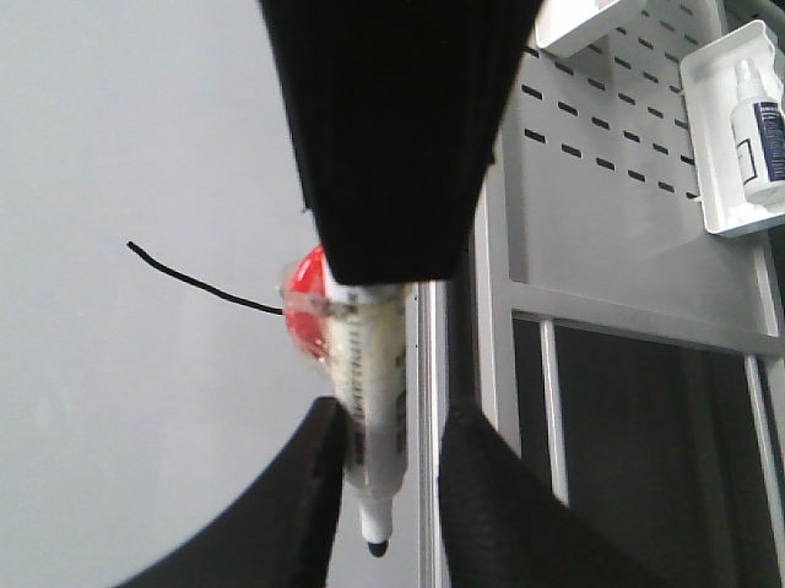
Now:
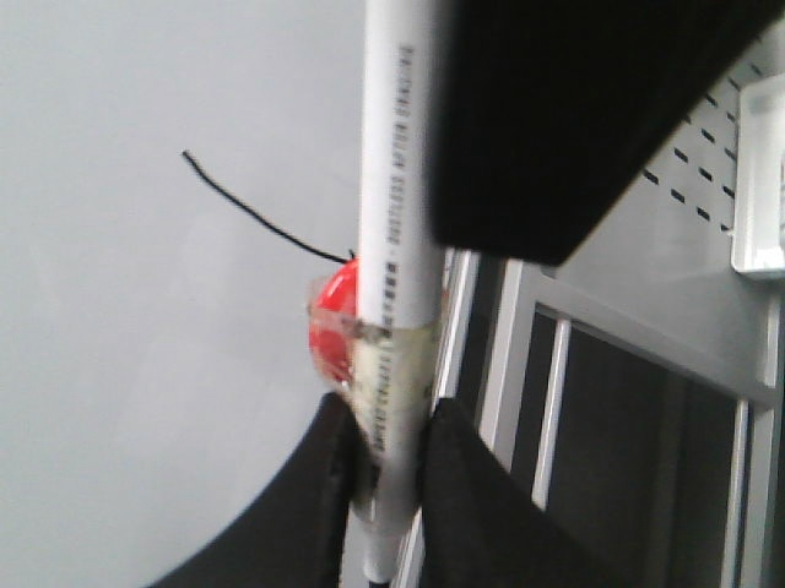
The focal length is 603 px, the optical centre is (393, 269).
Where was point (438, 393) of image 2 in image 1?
[432, 420]
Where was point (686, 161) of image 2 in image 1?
[638, 141]
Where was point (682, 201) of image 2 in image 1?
[642, 180]
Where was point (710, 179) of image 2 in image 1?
[667, 152]
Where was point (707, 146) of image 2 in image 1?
[656, 122]
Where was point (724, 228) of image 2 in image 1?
[690, 195]
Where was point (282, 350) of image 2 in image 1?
[266, 412]
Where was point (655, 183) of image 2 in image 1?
[611, 168]
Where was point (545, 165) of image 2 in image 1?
moved
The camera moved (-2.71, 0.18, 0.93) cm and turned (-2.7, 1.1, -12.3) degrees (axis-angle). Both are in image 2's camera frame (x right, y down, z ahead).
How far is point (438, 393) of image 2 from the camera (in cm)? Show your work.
Same point in image 1: (432, 420)
Lens distortion: small
With the camera's turn undone = (432, 420) rotated by (2.7, -1.1, 12.3) degrees = (390, 394)
Disparity in x = 390 - 438 = -48 px
Pixels from centre = 390 - 393 = -3 px
Depth = (focal length * move right - pixels from centre * move ahead) / disparity = (603 * (-2.71) - (-3) * 0.93) / (-48) = (-1634.13 - (-2.79)) / (-48) = -1631.34 / (-48) = 34.0 cm
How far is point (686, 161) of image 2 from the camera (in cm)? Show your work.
Same point in image 1: (638, 141)
Lens distortion: small
With the camera's turn undone = (638, 141) rotated by (2.7, -1.1, 12.3) degrees = (651, 167)
Disparity in x = 651 - 686 = -35 px
Pixels from centre = 651 - 393 = 258 px
Depth = (focal length * move right - pixels from centre * move ahead) / disparity = (603 * (-2.71) - 258 * 0.93) / (-35) = (-1634.13 - 239.94) / (-35) = -1874.07 / (-35) = 53.5 cm
